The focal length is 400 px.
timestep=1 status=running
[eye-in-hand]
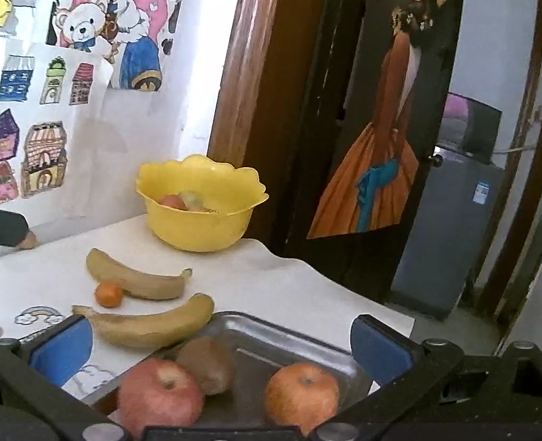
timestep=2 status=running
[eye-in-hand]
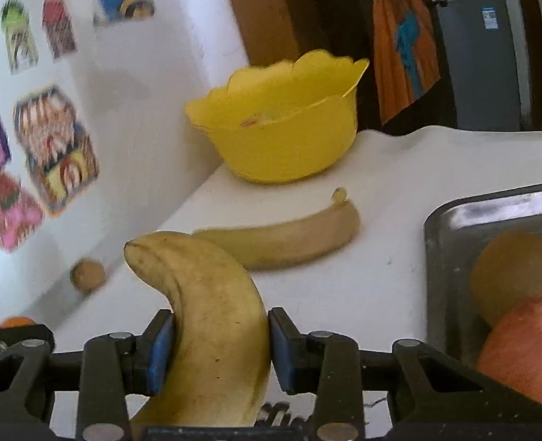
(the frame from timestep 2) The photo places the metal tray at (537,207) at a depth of 27 centimeters.
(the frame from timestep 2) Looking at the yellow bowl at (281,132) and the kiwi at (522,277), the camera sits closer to the kiwi.
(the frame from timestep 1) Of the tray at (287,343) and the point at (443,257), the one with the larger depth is the point at (443,257).
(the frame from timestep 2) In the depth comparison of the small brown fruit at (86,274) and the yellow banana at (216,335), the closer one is the yellow banana.
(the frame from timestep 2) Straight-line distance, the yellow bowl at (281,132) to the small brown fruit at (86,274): 23 centimeters.
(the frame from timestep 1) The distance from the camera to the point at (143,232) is 65 centimeters.
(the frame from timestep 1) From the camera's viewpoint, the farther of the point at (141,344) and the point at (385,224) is the point at (385,224).
